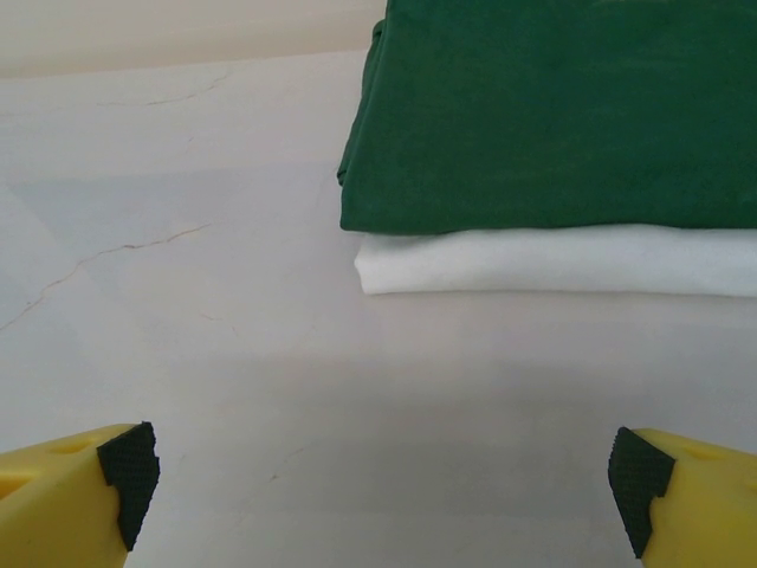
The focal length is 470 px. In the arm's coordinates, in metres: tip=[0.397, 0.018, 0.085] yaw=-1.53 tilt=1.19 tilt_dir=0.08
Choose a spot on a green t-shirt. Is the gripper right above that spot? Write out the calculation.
Green t-shirt: pixel (556, 118)
Where the gripper would land: (404, 538)
Error right in the image: about 0.088 m
Error up in the image: about 0.189 m
Image right, in the arm's axes = (cos(yaw), sin(yaw)) = (cos(-1.53), sin(-1.53)) = (0.041, -0.999)
Image up, in the arm's axes = (-sin(yaw), cos(yaw)) = (0.999, 0.041)
Move = error right * image right + error up * image up = 0.088 * (0.041, -0.999) + 0.189 * (0.999, 0.041) = (0.192, -0.080) m
New position = tip + move = (0.397, 0.018) + (0.192, -0.080) = (0.589, -0.062) m
Distance to move = sqrt(0.192^2 + (-0.080)^2) = 0.208 m
Lined up (within 0.02 m)? 0.208 >= 0.02, so no
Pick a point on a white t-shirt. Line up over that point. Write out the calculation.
White t-shirt: pixel (556, 260)
Where the gripper would land: (404, 538)
Error right in the image: about 0.070 m
Error up in the image: about 0.104 m
Image right, in the arm's axes = (cos(yaw), sin(yaw)) = (cos(-1.53), sin(-1.53)) = (0.041, -0.999)
Image up, in the arm's axes = (-sin(yaw), cos(yaw)) = (0.999, 0.041)
Move = error right * image right + error up * image up = 0.070 * (0.041, -0.999) + 0.104 * (0.999, 0.041) = (0.107, -0.066) m
New position = tip + move = (0.397, 0.018) + (0.107, -0.066) = (0.504, -0.048) m
Distance to move = sqrt(0.107^2 + (-0.066)^2) = 0.126 m
Lined up already (within 0.02 m)? 0.126 >= 0.02, so no
